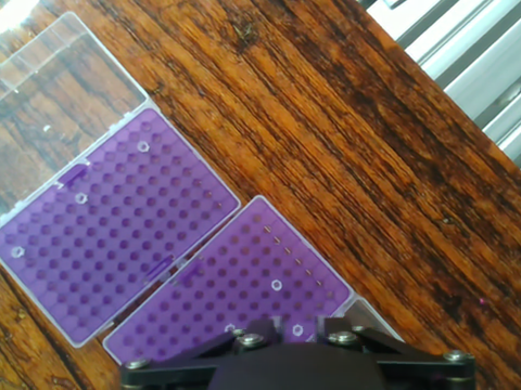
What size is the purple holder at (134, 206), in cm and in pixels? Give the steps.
Real span ≈ 12.0 cm
Edges: (30, 295), (195, 151)
Apparent span = sqrt((195 - 30)^2 + (295 - 151)^2) = 219 px
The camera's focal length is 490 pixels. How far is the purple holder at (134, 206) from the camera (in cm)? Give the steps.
Distance = focal length * real span / apparent span = 490 * 12.0 / 219 = 26.8 cm
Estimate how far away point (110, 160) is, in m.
0.284
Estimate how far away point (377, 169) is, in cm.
33.9
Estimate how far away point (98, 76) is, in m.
0.331
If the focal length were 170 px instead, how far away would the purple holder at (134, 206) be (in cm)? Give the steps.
Distance = focal length * real span / apparent span = 170 * 12.0 / 219 = 9.3 cm
